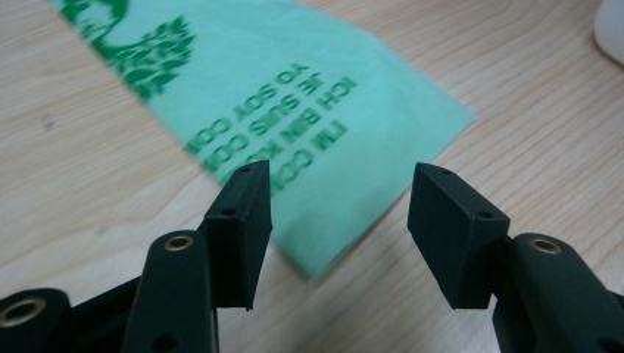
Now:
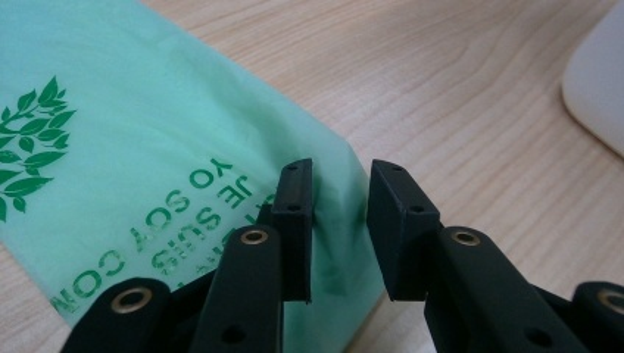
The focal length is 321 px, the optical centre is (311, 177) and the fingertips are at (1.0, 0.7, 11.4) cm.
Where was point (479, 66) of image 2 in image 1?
[522, 16]
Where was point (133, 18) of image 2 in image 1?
out of view
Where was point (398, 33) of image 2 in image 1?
out of view
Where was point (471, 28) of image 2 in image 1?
out of view
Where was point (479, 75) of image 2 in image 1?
[522, 22]
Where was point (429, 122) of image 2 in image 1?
[478, 53]
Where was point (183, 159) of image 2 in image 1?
[272, 65]
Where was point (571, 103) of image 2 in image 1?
[602, 43]
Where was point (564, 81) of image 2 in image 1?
[595, 27]
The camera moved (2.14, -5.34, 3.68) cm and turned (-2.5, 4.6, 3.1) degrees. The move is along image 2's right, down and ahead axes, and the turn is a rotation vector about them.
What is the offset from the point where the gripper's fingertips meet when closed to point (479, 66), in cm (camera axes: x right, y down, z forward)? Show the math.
In image 1: (522, 16)
Lens distortion: small
Corrected for the turn = (522, 16) rotated by (2.5, -4.6, -3.1) degrees = (482, -4)
Parallax in y = -4 - 66 = -70 px
Pixels from centre = -4 - 177 = -181 px
Depth = (focal length * move down - pixels from centre * move ahead) / parallax = (321 * (-5.34) - (-181) * 3.68) / (-70) = (-1714.14 - (-666.08)) / (-70) = -1048.06 / (-70) = 15.0 cm
Right of the camera = (x - centre x) * depth / focal length = (479 - 311) * 15.0 / 321 = 7.9 cm
Down from the camera = (y - centre y) * depth / focal length = (66 - 177) * 15.0 / 321 = -5.2 cm
Offset = (right, down, depth) - fingertips = (7.9, -5.2, 15.0) - (1.0, 0.7, 11.4) = (6.9, -5.9, 3.6) cm
Between the fingers? no
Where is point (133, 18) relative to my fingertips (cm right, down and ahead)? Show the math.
In image 1: out of view, so can't triangulate
Depth by eye: about 14.6 cm
Right of the camera = (x - centre x) * depth / focal length = (133 - 311) * 14.6 / 321 = -8.1 cm
Down from the camera = (y - centre y) * depth / focal length = (18 - 177) * 14.6 / 321 = -7.2 cm
Offset = (right, down, depth) - fingertips = (-8.1, -7.2, 14.6) - (1.0, 0.7, 11.4) = (-9.1, -7.9, 3.2) cm
Between the fingers? no
